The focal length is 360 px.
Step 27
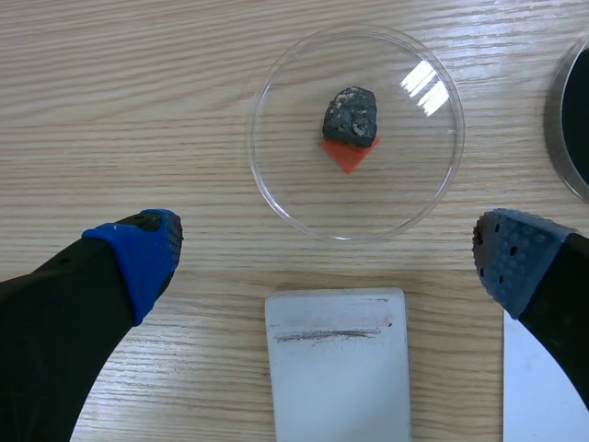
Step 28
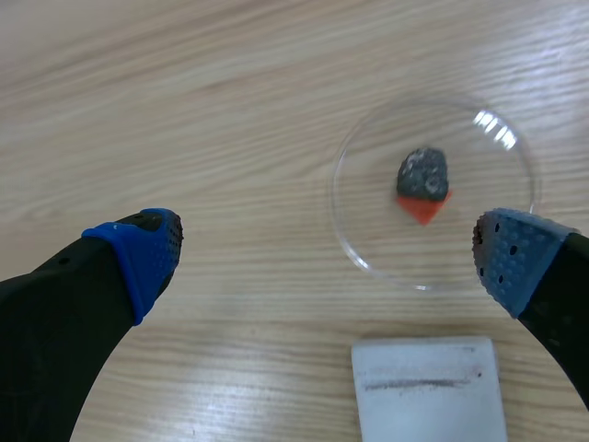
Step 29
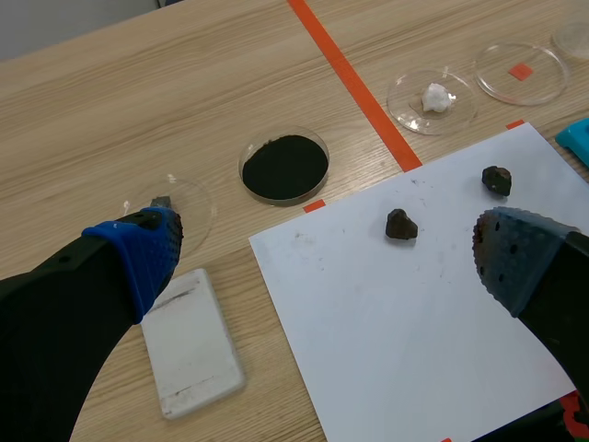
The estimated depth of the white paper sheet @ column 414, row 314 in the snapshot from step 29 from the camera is 284 millimeters.
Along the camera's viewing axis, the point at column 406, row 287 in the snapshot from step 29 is 295 millimeters out.
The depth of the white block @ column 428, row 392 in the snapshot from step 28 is 158 millimeters.
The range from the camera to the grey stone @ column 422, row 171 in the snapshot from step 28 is 156 millimeters.
